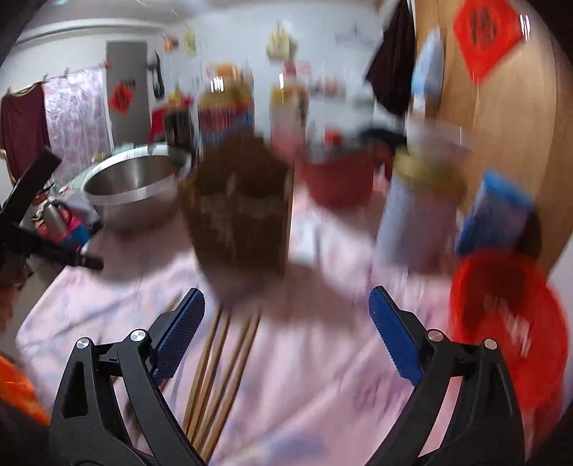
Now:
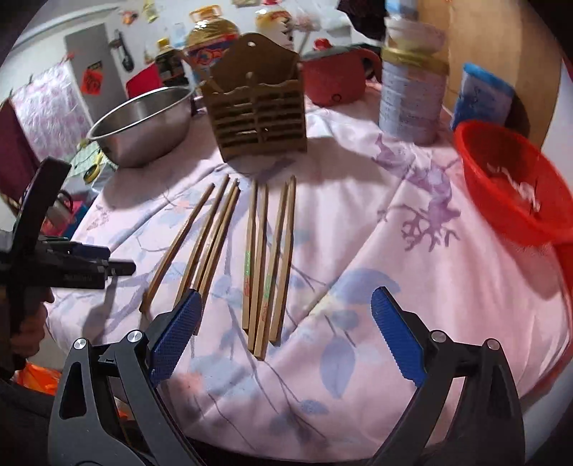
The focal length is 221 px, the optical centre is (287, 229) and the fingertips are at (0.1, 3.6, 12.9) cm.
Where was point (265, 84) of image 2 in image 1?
[246, 197]
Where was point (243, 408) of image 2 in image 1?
out of view
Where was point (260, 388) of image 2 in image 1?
out of view
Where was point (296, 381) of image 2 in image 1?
out of view
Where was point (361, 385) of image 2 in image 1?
out of view
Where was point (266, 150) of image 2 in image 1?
[241, 264]
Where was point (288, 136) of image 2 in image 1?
[264, 258]
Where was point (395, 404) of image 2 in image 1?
out of view
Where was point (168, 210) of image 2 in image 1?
[135, 306]
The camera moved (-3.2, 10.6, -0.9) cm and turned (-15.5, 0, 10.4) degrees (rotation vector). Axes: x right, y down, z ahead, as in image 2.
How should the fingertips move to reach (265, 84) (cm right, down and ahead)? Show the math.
Same point in image 1: (246, 197)
Lens distortion: too large to triangulate
Depth ≈ 25.1 cm
Right of the camera ≈ -2.9 cm
Down from the camera ≈ -19.6 cm
From the fingertips = (right, down, depth) - fingertips = (-2.9, -19.6, 25.1) - (0.1, 3.6, 12.9) = (-3.0, -23.2, 12.2) cm
Between the fingers? no
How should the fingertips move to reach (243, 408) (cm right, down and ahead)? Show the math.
Same point in image 1: out of view, so can't triangulate
Depth ≈ 12.6 cm
Right of the camera ≈ -3.4 cm
Down from the camera ≈ 13.8 cm
From the fingertips = (right, down, depth) - fingertips = (-3.4, 13.8, 12.6) - (0.1, 3.6, 12.9) = (-3.5, 10.2, -0.3) cm
Between the fingers? no
